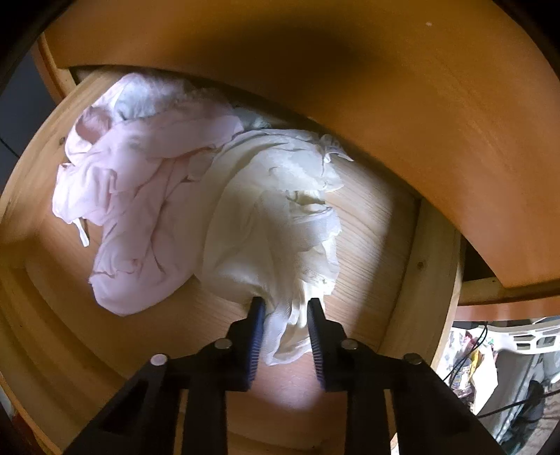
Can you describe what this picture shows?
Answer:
A black gripper reaches over crumpled pale pink and cream-white fabric lying on a light wooden surface with raised edges, beneath a brown wooden panel.
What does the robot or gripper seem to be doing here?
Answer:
It seems to be picking up or placing pieces of fabric.
How far is the white cloth at [276, 210] from me, looking through this camera?
Answer:
about 11.0cm
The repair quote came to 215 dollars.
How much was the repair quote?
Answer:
215 dollars
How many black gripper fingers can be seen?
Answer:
Two
How far does the surface at [159, 177] lie from the point of view of this shot?
Answer:
about 11.2cm
